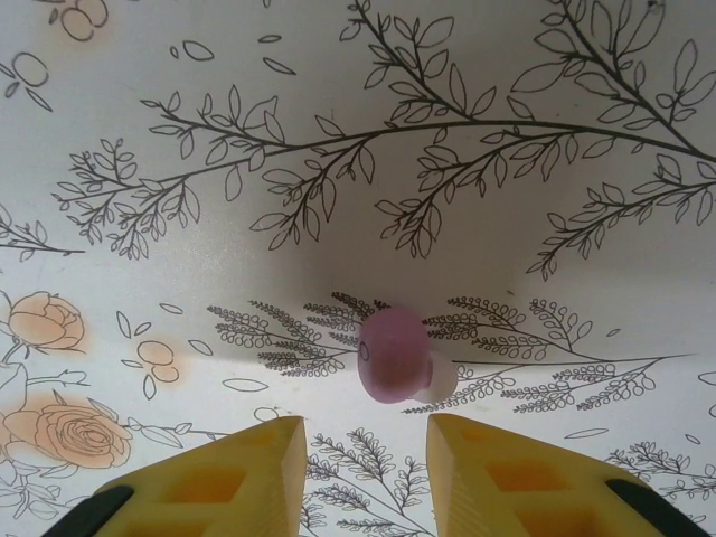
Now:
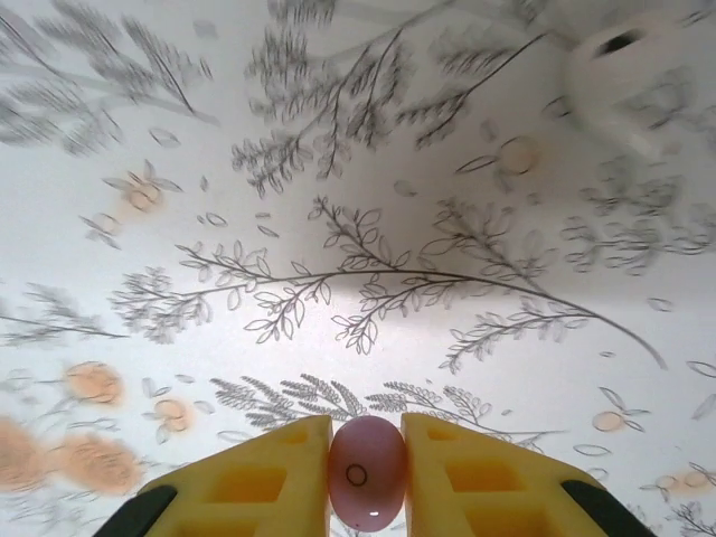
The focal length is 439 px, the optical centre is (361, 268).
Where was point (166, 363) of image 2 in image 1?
[144, 287]
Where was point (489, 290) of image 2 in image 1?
[610, 147]
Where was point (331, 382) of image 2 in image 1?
[374, 302]
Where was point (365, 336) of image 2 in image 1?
[423, 230]
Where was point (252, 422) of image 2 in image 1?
[267, 364]
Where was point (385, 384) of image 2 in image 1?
[449, 301]
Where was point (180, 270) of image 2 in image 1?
[152, 141]
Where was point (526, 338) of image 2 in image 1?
[656, 221]
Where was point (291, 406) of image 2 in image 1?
[319, 340]
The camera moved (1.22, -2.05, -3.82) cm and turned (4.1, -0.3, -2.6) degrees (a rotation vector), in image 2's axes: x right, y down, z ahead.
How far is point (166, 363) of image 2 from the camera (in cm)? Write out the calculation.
Match in image 1: (144, 287)
Lens distortion: small
With the camera's turn undone = (144, 287) rotated by (-4.1, 0.3, 2.6) degrees = (144, 309)
Shift in y = 309 − 363 = -54 px
Pixels from centre = 309 − 268 = 41 px
Depth = (focal length × move down − pixels from centre × move ahead) / shift = (439 × (-2.05) − 41 × (-3.82)) / (-54) = (-899.95 − (-156.62)) / (-54) = -743.33 / (-54) = 13.8 cm
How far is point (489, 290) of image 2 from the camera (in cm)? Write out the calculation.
Match in image 1: (610, 147)
Lens distortion: small
With the camera's turn undone = (610, 147) rotated by (-4.1, 0.3, 2.6) degrees = (613, 191)
Shift in x = 613 − 489 = 124 px
Pixels from centre = 613 − 361 = 252 px
Depth = (focal length × move right − pixels from centre × move ahead) / shift = (439 × 1.22 − 252 × (-3.82)) / 124 = (535.58 − (-962.64)) / 124 = 1498.22 / 124 = 12.1 cm
